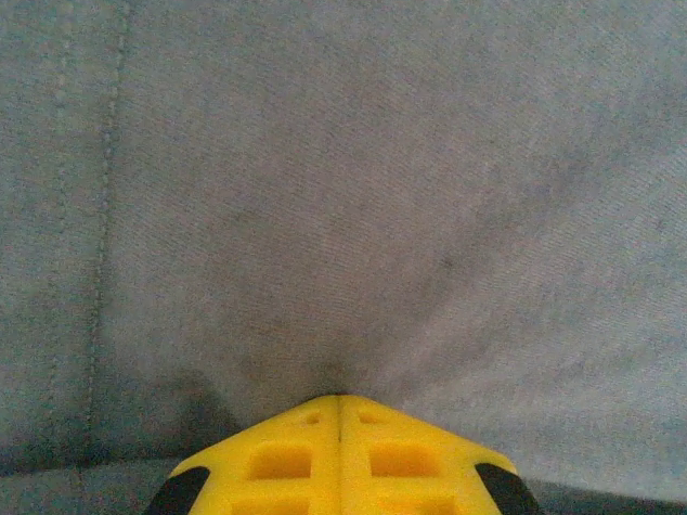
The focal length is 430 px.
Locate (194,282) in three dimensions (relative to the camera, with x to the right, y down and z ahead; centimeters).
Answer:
(-2.7, 0.4, 7.6)

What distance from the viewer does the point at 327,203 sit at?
7.5 centimetres

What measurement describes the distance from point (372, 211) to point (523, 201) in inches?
1.17

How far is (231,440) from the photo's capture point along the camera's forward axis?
70 mm

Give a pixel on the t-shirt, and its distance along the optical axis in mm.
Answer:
(353, 192), 75 mm

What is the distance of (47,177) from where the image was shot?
65 millimetres

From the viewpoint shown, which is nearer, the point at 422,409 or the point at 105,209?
the point at 105,209

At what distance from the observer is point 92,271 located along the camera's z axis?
0.071m

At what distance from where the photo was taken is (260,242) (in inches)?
2.96

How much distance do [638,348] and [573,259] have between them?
1.34 inches

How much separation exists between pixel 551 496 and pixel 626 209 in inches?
3.13

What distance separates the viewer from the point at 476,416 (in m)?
0.101

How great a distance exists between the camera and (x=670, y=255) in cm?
9.3

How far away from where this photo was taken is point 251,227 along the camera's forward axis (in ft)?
0.242

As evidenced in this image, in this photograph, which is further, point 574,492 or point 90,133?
point 574,492

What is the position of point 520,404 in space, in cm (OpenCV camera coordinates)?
(4.2, 3.5, 10.2)

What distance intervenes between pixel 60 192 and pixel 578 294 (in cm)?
10.1

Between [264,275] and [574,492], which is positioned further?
[574,492]
